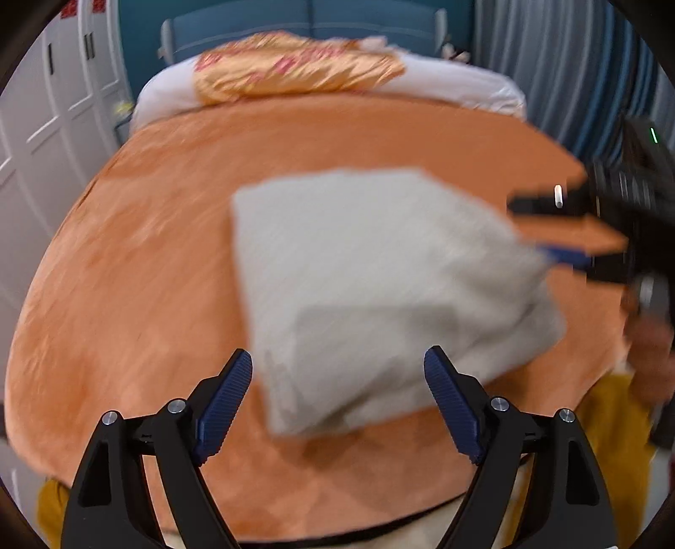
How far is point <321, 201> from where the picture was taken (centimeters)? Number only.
24.3
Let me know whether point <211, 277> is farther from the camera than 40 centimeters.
No.
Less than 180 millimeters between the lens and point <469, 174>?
No.
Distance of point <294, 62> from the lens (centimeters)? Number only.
63.9
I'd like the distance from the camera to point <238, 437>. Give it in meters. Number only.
0.162
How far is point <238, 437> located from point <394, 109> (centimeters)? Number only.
80.8
